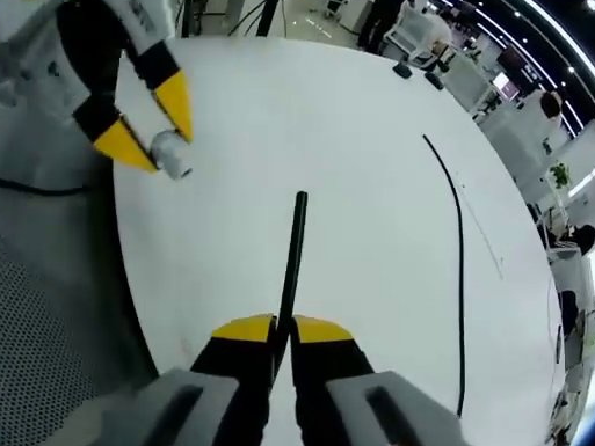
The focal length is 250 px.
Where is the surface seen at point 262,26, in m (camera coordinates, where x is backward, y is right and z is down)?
(-0.533, -0.094, -0.566)

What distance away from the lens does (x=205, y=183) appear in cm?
24.7

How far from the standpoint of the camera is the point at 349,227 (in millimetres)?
288

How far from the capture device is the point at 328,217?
0.932 feet

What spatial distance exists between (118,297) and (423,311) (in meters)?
0.343

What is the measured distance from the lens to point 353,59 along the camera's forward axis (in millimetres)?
553

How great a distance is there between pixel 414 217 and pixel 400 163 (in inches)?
4.09

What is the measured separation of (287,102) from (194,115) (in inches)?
5.89

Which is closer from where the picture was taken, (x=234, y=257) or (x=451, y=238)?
(x=234, y=257)

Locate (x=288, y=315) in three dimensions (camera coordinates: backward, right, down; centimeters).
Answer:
(-11.3, -0.4, 4.5)

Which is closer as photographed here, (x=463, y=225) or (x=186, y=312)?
(x=186, y=312)

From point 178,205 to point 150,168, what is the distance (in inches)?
3.92

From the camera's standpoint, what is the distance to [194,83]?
0.307 metres

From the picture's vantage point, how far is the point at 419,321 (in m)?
0.265

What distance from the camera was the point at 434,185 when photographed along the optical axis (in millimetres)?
401

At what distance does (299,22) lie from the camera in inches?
107.44

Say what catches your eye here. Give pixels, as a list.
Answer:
- black cable [295, 254]

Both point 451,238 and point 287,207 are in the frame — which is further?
point 451,238
